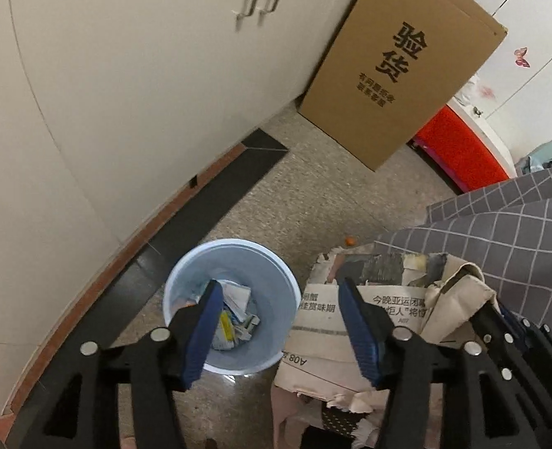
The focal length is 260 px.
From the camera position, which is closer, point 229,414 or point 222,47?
point 222,47

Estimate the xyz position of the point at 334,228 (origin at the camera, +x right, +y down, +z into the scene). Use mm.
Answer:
(202, 15, 857)

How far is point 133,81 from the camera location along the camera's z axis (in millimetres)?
269

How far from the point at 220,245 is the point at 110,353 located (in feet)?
1.295

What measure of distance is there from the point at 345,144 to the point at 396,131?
23.5 centimetres

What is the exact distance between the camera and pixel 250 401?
565 mm

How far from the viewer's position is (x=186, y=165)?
23.86 inches

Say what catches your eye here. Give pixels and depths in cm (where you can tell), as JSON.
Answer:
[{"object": "white cabinet", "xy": [133, 88], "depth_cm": 27.9}, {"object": "crumpled newspaper", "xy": [331, 341]}, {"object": "red container", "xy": [459, 150], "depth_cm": 100.8}, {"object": "light blue bin", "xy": [195, 262], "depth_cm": 45.9}, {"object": "tall cardboard box", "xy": [402, 68], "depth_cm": 65.0}]

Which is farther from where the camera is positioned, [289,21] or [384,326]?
[289,21]

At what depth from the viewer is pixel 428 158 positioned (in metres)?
1.245

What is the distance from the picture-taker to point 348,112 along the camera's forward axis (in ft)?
2.958

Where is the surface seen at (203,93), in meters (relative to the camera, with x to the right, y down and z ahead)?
(-0.144, -0.258, 0.443)

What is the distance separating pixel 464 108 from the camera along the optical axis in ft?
2.951

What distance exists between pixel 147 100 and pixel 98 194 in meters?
0.184

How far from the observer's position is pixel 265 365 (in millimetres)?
386

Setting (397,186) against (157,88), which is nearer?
(157,88)

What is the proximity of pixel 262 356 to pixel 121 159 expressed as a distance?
1.428 ft

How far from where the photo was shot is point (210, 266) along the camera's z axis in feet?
1.786
